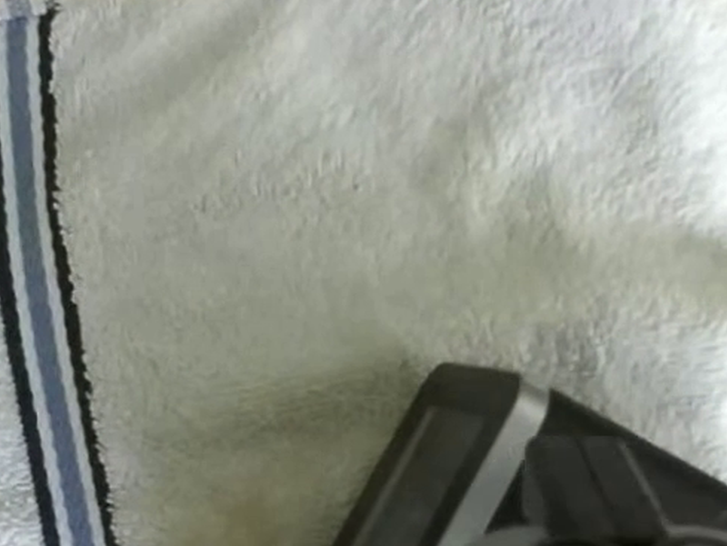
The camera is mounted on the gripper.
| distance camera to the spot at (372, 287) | 258 mm |
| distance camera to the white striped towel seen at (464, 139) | 264 mm |
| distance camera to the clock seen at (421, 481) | 212 mm |
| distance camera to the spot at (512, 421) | 190 mm |
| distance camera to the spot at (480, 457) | 191 mm |
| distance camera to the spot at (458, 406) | 218 mm |
